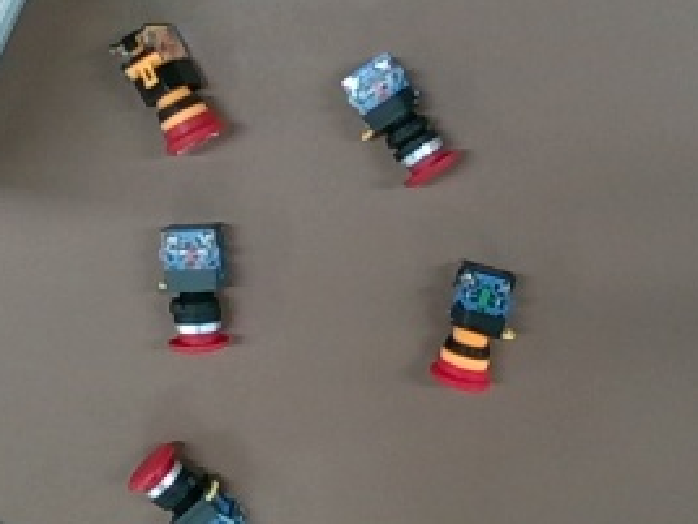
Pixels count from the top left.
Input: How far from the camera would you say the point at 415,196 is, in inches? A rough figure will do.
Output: 25in
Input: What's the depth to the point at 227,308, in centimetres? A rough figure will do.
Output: 65cm
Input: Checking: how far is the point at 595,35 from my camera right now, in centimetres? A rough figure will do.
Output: 61cm
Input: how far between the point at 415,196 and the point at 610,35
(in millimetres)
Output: 155mm
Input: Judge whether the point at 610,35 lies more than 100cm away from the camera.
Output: Nope
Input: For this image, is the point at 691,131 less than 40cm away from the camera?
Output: Nope
